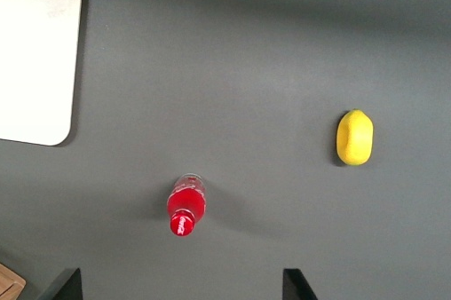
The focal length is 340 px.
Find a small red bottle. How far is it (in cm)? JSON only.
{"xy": [186, 201], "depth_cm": 43.7}
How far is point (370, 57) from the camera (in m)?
0.54
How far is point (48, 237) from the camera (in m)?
0.59
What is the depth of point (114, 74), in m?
0.55
